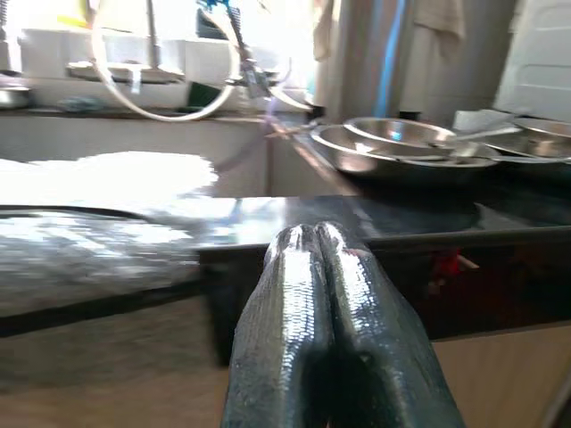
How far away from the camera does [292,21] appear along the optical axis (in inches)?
26.09

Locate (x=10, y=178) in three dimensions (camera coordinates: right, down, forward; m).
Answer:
(-0.165, -0.020, 0.212)

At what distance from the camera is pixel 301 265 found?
0.233ft

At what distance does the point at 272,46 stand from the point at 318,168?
14.48 inches

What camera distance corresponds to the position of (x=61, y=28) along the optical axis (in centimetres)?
60.1

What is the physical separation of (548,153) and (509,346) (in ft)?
0.696

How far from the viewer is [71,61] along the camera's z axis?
609 millimetres

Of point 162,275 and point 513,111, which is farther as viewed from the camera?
point 513,111

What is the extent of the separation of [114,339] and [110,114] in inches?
20.51

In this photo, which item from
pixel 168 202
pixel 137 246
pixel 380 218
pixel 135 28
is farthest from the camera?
pixel 135 28

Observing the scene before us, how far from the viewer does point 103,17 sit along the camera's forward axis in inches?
23.41

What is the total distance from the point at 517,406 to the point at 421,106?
48.8 centimetres

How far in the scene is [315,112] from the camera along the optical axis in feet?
2.118

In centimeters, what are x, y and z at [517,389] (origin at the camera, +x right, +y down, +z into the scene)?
(25.1, 19.3, 39.0)

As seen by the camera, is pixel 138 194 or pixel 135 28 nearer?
pixel 138 194

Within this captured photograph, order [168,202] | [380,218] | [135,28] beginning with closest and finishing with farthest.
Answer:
[168,202]
[380,218]
[135,28]

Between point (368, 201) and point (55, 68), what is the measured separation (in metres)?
0.600

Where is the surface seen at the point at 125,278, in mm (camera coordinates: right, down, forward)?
(-90, 36, 197)

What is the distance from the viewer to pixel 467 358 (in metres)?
0.345

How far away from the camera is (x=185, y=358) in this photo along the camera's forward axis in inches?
8.96

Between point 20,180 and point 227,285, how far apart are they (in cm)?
13.8

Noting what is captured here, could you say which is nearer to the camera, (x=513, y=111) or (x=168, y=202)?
(x=168, y=202)

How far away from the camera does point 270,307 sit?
2.50 inches
